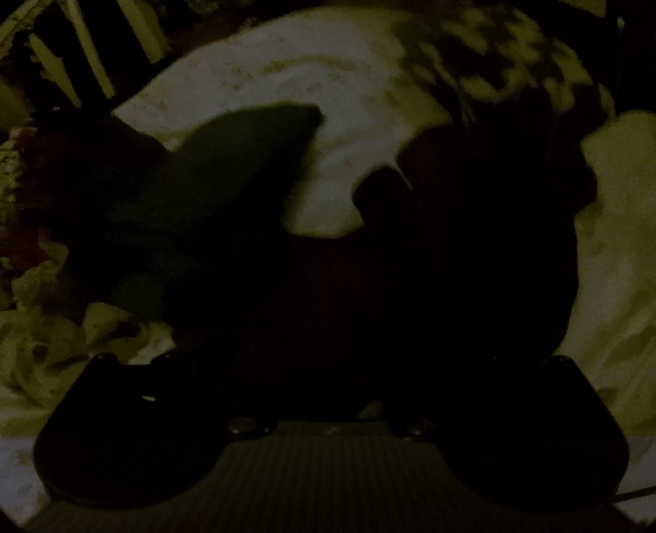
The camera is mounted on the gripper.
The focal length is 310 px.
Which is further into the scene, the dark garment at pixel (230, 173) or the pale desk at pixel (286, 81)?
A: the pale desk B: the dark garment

A

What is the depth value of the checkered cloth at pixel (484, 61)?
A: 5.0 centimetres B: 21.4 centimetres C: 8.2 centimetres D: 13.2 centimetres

B

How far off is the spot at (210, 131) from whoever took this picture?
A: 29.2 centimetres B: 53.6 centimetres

A

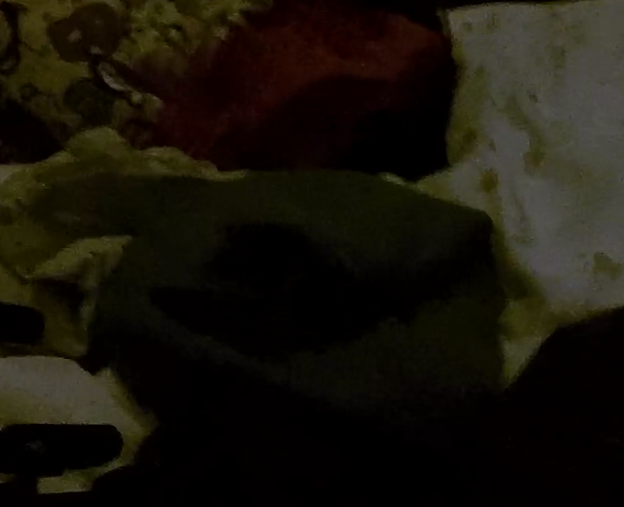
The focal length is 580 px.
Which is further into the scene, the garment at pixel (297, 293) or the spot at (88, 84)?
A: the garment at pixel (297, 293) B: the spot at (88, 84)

B

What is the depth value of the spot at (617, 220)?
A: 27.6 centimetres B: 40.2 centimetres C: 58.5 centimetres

B

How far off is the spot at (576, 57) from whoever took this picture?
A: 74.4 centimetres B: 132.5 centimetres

A

